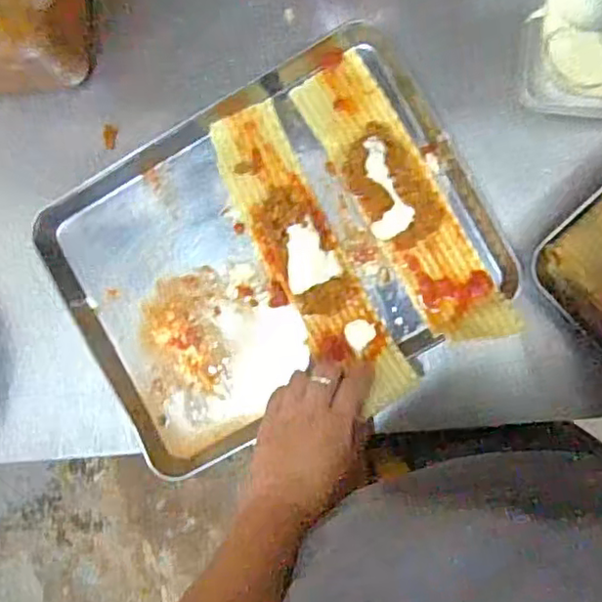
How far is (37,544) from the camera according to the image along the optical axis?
1.45 m

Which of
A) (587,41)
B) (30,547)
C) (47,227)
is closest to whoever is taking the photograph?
(587,41)

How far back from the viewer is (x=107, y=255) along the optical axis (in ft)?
2.13

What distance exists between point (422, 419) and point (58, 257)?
40.0 centimetres

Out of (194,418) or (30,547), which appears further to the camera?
(30,547)

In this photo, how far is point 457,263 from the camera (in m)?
0.60

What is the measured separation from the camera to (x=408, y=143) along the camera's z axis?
0.60 m

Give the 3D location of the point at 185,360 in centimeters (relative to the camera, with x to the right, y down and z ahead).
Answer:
(-11.7, 6.0, 63.9)

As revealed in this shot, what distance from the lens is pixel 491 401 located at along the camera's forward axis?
60.7 cm

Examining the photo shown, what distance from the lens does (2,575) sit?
1.45m

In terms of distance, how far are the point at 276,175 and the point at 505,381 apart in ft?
0.97

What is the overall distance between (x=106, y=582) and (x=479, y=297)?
1.22m

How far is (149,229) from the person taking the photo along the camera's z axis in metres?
0.66

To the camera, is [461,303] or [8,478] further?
[8,478]

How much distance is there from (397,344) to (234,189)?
0.22 meters

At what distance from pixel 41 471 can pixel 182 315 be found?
1.04 metres

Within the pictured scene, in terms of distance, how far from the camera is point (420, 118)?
0.61 meters

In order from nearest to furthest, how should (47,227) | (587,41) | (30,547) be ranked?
(587,41) < (47,227) < (30,547)

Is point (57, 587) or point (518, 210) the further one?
point (57, 587)

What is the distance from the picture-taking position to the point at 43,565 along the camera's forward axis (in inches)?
56.81

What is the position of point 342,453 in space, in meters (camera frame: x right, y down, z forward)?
(0.035, 0.128, 0.531)

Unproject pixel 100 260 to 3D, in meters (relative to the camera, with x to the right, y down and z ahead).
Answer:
(-0.206, -0.042, 0.650)

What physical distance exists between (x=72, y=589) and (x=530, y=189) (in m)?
1.36
